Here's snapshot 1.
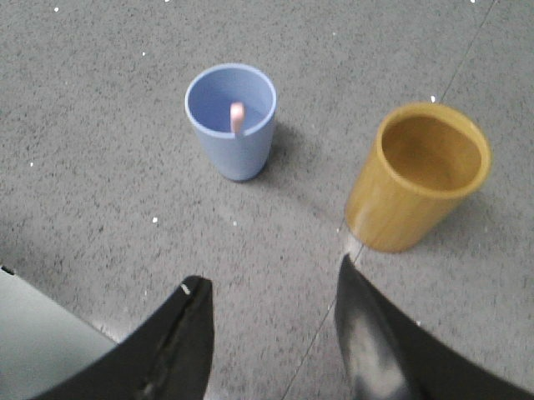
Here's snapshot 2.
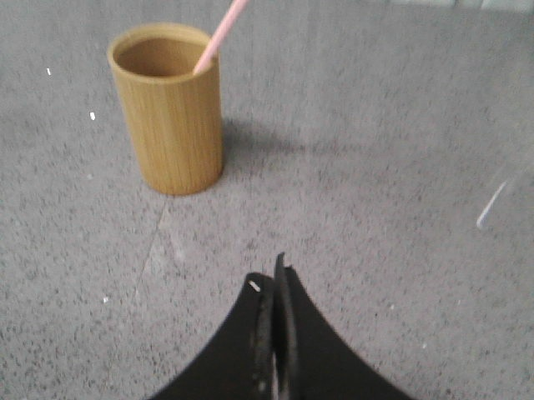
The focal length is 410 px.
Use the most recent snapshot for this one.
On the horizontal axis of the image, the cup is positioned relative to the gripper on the left.
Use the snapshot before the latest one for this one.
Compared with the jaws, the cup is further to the right in the image.
